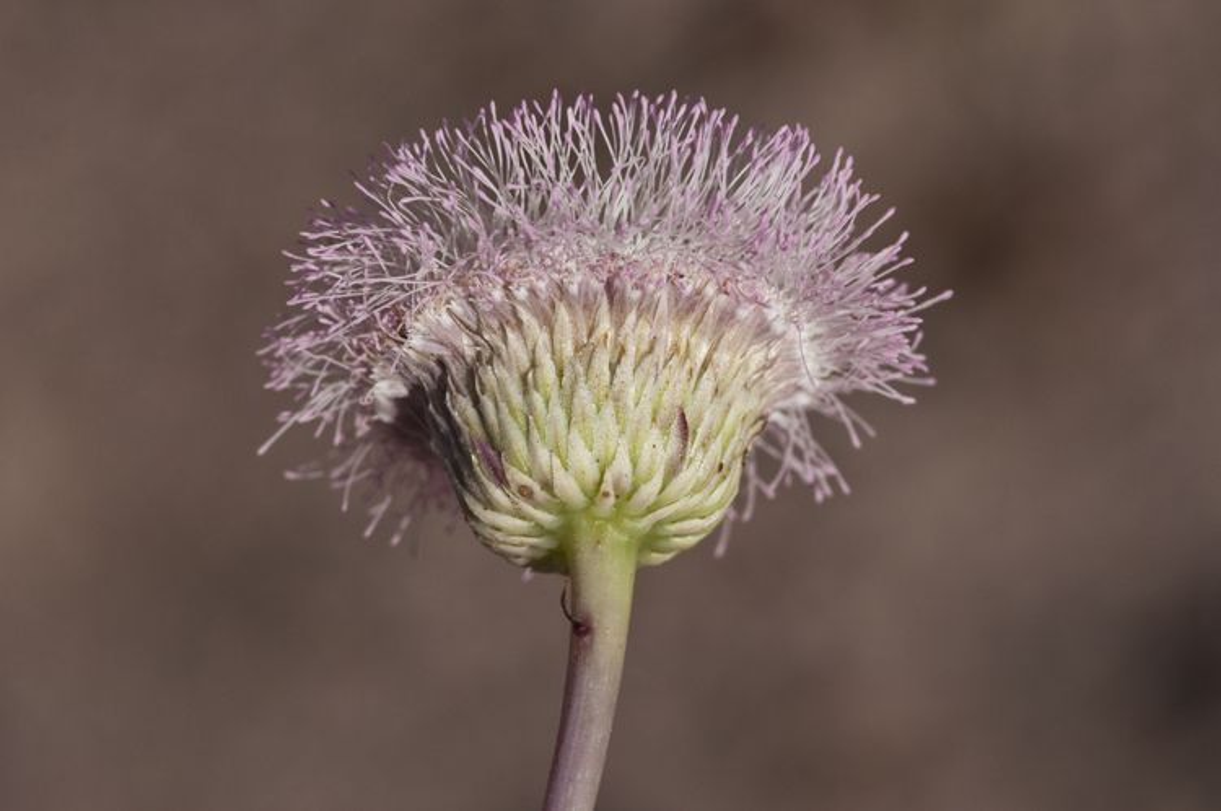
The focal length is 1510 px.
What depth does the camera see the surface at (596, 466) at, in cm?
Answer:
5.6 centimetres
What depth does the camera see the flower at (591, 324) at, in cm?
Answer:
5.7 centimetres
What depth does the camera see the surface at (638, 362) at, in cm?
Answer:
5.7 centimetres
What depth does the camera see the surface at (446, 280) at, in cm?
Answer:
5.8 centimetres
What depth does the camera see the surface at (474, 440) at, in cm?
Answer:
5.7 centimetres
